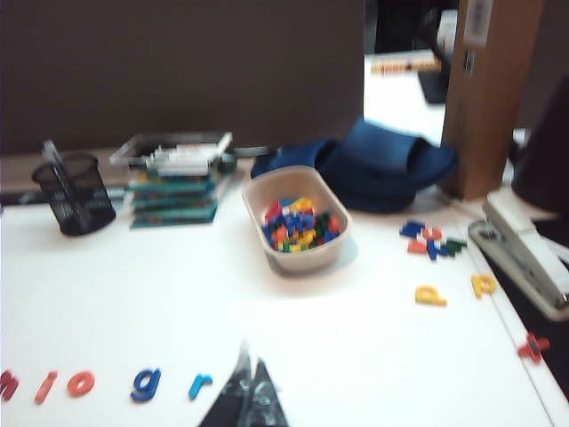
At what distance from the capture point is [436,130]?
812mm

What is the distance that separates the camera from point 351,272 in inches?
19.33

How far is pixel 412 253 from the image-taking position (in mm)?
509

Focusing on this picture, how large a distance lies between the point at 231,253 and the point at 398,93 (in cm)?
68.7

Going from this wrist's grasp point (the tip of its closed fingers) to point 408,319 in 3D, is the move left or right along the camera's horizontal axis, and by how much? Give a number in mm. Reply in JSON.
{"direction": "right", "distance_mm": 133}

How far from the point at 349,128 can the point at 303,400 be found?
1.646ft

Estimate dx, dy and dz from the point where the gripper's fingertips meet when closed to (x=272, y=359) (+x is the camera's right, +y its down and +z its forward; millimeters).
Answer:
(-8, 108, 303)

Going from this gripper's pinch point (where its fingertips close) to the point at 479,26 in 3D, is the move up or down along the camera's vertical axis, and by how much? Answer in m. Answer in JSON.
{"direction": "up", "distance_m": 0.255}

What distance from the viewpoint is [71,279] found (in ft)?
1.748

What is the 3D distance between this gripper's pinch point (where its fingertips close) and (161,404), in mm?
326

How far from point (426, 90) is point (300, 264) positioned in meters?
0.703

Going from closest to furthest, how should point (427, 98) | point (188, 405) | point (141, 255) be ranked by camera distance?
point (188, 405)
point (141, 255)
point (427, 98)

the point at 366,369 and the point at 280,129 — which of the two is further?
the point at 280,129

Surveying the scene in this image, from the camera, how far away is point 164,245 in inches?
22.67

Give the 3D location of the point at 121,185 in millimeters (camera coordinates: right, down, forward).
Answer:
(-309, -49, 746)

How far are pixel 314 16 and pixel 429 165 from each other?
0.295 meters

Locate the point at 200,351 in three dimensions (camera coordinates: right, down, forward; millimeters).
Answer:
(-91, 143, 415)

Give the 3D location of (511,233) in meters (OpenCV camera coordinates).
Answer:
(0.244, 0.023, 0.447)

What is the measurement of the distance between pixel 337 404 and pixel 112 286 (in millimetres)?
319

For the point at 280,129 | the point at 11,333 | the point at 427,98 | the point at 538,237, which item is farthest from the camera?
the point at 427,98

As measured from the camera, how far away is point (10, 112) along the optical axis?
74.7cm

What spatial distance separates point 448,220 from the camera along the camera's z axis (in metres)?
0.561

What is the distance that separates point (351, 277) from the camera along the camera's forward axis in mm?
483

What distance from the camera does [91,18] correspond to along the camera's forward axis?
0.647m

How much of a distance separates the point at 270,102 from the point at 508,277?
0.461 meters

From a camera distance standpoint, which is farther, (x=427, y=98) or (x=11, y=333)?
(x=427, y=98)

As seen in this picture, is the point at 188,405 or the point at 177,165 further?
the point at 177,165
